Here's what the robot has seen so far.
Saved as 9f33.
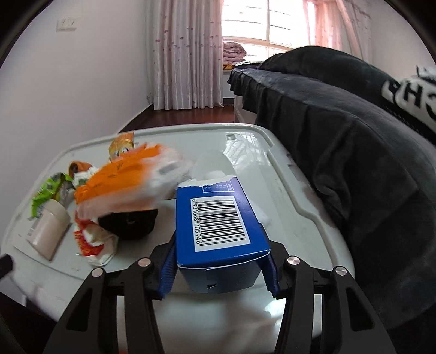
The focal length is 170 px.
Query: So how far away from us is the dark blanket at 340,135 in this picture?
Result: That's 16.2 centimeters.
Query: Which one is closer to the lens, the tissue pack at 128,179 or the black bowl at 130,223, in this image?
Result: The tissue pack, I think.
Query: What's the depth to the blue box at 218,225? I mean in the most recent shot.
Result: About 9.2 centimeters.
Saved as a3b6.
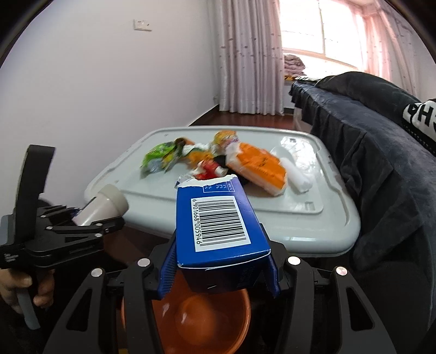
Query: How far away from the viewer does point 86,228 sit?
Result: Roughly 12.1 centimeters.
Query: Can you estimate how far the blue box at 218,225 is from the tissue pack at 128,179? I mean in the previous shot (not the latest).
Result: I get 7.5 centimeters.
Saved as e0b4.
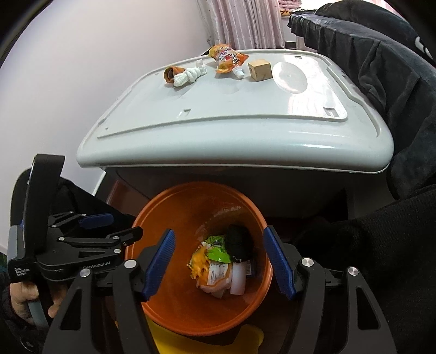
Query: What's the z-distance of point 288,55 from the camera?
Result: Approximately 32.6 centimeters.
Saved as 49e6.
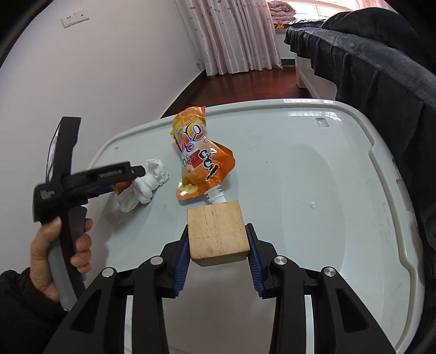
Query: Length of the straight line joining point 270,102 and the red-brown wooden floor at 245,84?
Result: Approximately 125.6 centimeters.
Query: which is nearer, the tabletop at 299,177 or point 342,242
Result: Point 342,242 sits closer.
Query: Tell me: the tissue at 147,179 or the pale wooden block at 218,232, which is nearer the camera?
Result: The nearer one is the pale wooden block.
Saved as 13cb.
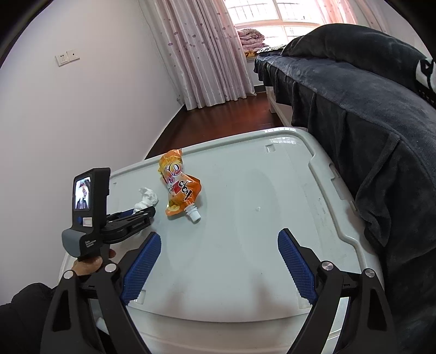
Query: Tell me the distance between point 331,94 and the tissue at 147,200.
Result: Estimated: 39.9 centimeters.
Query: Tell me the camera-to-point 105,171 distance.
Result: It's 18.4 centimeters away.
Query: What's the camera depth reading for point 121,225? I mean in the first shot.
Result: Looks like 14.2 centimeters.
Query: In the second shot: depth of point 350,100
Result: The depth is 43.2 centimeters.
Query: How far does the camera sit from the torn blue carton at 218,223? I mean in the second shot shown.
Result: It's 9.4 centimeters away.
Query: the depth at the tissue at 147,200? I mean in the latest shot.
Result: Depth: 30.8 centimeters.
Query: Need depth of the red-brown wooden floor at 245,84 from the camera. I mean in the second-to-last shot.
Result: That's 125.9 centimeters.
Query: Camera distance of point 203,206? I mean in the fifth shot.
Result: Looks like 28.6 centimeters.
